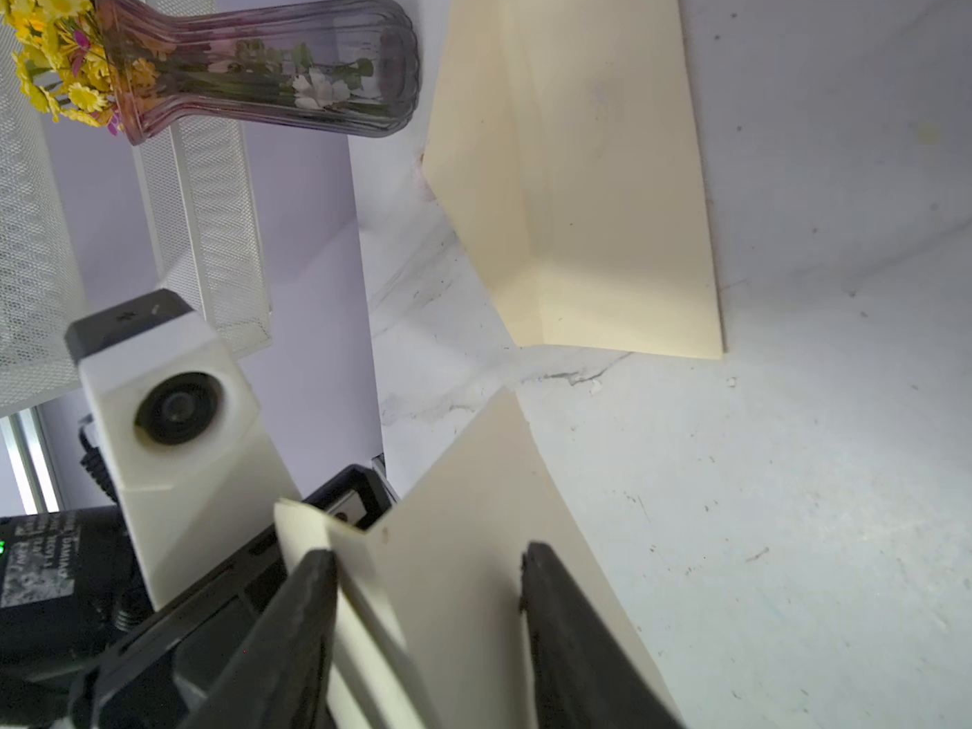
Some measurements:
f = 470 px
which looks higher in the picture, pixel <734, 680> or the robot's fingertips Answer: the robot's fingertips
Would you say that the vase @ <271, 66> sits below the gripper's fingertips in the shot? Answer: no
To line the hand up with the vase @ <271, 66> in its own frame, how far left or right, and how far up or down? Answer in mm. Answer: left by 117, up by 82
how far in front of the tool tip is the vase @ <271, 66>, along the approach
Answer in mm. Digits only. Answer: 323
